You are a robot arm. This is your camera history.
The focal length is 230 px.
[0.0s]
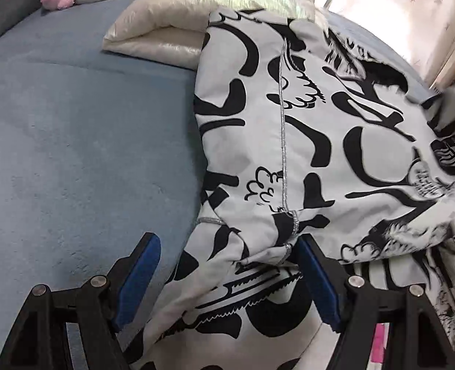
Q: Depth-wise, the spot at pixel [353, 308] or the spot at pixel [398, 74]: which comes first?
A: spot at pixel [353, 308]
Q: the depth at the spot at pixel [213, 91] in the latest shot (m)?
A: 0.157
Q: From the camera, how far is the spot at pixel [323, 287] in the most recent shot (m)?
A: 0.077
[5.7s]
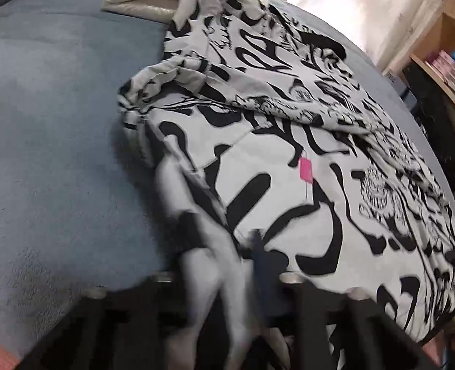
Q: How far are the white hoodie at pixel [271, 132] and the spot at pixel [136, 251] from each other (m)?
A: 0.175
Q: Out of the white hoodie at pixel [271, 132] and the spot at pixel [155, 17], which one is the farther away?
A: spot at pixel [155, 17]
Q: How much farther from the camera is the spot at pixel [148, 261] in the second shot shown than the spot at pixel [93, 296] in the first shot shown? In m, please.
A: 0.060
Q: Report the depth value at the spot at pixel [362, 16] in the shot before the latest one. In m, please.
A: 0.965
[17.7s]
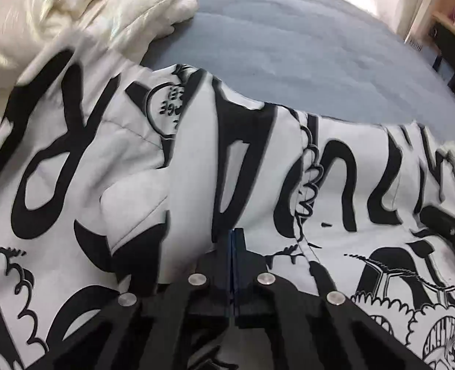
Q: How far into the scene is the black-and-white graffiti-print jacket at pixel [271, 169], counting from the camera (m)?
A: 0.133
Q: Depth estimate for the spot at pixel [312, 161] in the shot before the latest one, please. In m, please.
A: 0.229
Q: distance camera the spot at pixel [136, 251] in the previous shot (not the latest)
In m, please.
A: 0.124
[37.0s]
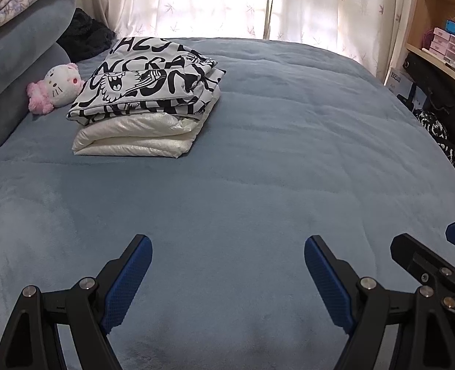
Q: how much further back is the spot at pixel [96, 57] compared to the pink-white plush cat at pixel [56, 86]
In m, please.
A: 0.432
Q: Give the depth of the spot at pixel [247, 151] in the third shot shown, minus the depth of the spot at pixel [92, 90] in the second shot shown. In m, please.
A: -0.052
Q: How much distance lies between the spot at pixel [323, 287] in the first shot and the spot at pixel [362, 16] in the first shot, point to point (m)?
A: 1.647
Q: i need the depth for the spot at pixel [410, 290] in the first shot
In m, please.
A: 0.061
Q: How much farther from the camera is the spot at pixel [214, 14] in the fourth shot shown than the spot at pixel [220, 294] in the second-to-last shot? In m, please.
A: 1.163
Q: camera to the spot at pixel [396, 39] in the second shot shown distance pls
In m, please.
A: 1.108
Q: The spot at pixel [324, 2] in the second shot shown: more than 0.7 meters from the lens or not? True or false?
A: true
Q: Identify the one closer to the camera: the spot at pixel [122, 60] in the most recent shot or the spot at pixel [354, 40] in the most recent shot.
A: spot at pixel [122, 60] in the most recent shot
